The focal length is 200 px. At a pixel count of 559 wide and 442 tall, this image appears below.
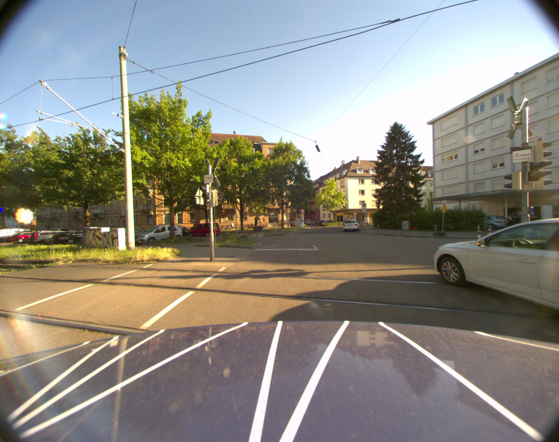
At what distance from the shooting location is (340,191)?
46942 mm

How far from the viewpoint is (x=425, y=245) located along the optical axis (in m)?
11.2

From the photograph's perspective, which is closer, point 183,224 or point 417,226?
point 417,226

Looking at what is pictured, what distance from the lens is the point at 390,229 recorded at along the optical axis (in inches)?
993

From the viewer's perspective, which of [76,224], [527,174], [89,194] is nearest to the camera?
[89,194]

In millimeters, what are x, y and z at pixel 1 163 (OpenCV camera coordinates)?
(-25027, -5344, 17614)

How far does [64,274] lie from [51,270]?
1.36 meters

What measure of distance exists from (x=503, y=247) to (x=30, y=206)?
32.3 meters

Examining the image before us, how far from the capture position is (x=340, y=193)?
165 ft

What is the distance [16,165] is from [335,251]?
31.3 m

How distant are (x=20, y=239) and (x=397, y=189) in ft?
167

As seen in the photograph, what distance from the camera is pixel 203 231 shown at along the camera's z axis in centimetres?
2747

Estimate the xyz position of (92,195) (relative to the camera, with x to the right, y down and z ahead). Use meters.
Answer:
(-17.62, -2.58, 18.39)

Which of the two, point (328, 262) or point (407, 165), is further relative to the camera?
point (407, 165)

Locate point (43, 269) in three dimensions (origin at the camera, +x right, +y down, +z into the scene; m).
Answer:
(-10.01, 1.94, 8.28)

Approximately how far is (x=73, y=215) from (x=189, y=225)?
3343 centimetres

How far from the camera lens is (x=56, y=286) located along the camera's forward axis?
5702 mm

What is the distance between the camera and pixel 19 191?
1709 cm

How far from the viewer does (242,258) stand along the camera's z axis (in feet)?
31.0

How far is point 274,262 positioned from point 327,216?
2192 inches

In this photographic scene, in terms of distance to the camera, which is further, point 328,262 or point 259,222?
point 259,222

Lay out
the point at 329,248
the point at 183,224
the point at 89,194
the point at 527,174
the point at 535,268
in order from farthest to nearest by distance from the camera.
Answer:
the point at 183,224 → the point at 527,174 → the point at 89,194 → the point at 329,248 → the point at 535,268

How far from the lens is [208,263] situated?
26.6 feet
